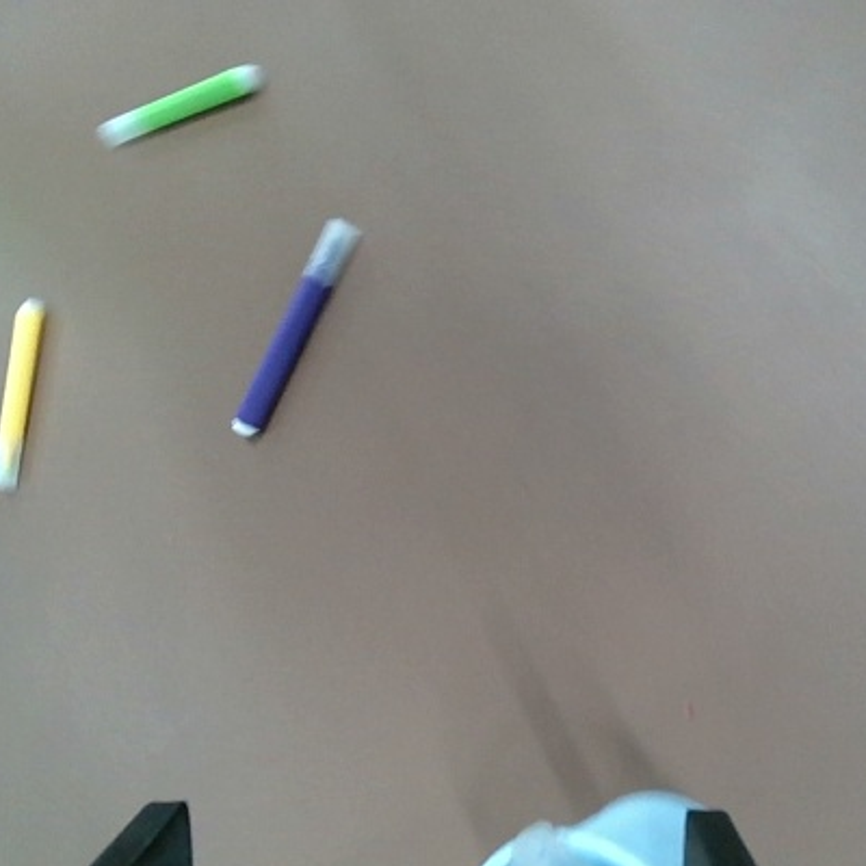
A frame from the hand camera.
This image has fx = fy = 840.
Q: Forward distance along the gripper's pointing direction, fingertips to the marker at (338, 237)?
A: 12.8 inches.
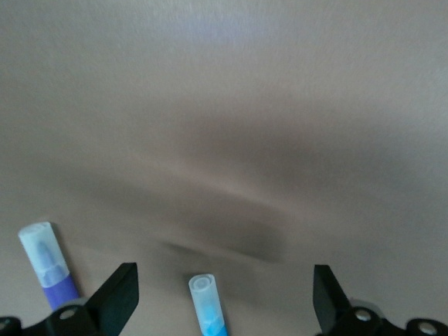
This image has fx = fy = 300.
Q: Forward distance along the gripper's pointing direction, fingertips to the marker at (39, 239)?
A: 0.3 inches.
